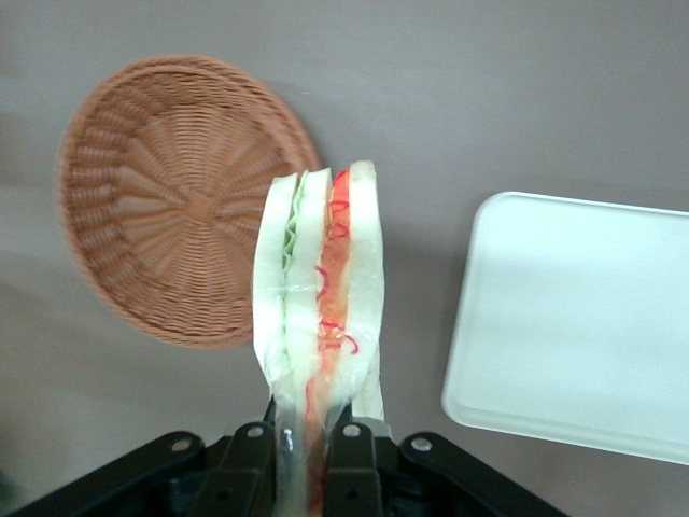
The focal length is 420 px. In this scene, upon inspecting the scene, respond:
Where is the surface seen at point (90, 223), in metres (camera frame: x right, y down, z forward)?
(-0.282, -0.045, 0.457)

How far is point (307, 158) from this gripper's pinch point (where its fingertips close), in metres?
0.267

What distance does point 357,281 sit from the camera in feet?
0.492

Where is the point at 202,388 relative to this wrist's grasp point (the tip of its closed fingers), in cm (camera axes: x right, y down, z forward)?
(-17.1, 10.5, 36.3)

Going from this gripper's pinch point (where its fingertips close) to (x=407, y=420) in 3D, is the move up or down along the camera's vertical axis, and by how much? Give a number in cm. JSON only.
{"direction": "down", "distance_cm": 13.3}

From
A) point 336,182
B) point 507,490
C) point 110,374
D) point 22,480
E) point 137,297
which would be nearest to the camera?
point 507,490

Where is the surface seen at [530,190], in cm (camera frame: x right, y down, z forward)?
(18.3, -7.4, 41.7)

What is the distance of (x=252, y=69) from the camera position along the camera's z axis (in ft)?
1.412

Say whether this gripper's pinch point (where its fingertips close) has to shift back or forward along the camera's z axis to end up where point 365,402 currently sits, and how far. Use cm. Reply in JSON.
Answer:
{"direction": "back", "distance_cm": 2.4}

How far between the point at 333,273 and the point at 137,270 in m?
0.406

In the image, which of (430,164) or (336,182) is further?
(430,164)

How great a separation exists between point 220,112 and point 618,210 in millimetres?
412

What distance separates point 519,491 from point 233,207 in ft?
1.340

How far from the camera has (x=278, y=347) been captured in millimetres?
141

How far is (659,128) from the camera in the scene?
38.9 cm

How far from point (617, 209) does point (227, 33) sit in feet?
1.410

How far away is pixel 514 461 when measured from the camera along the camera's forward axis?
486 millimetres

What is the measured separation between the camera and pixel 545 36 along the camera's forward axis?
38.6 centimetres

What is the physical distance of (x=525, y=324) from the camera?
446 millimetres

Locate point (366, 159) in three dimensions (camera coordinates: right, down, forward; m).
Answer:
(0.020, -0.108, 0.435)

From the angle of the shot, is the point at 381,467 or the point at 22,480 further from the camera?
the point at 22,480

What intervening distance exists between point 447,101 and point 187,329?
362 mm

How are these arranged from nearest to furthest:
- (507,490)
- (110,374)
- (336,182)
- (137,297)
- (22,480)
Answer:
(507,490) < (336,182) < (137,297) < (110,374) < (22,480)

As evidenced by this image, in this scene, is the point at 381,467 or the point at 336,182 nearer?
the point at 381,467

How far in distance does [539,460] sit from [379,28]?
50.1 cm

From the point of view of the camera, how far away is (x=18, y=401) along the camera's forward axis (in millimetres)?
575

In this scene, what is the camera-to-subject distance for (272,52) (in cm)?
42.4
